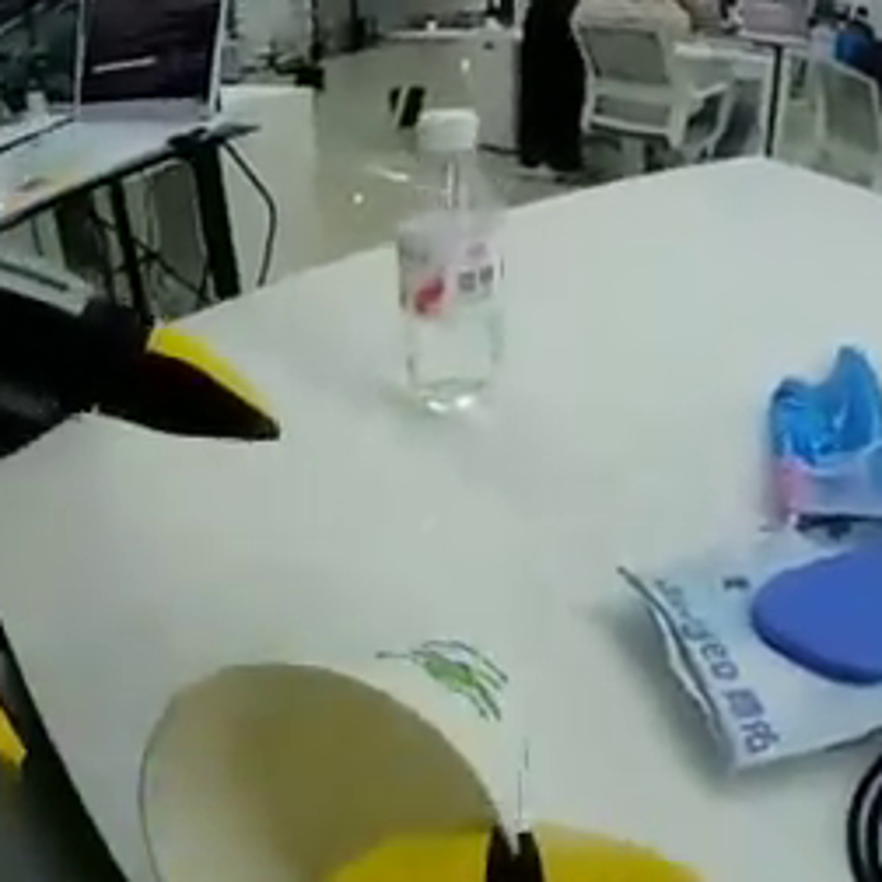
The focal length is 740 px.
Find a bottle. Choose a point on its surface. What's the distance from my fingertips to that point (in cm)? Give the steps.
Where the fingertips would meet: pixel (574, 810), depth ≈ 12.8 cm
Bottle: pixel (449, 243), depth ≈ 37.4 cm
Forward = object depth − fingertip depth = 37.4 − 12.8 = 24.6 cm
Right of the fingertips ≈ -4.5 cm
Down from the fingertips ≈ -19.7 cm
Total distance = √(forward² + right² + down²) = √(24.6² + (-4.5)² + (-19.7)²) = 31.8 cm
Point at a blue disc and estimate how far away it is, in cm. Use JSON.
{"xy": [862, 614], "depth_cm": 29.9}
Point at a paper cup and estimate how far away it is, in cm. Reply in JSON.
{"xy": [285, 768], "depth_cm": 12.1}
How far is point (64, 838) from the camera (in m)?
0.224
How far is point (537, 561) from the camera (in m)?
0.346
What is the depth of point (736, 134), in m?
3.193
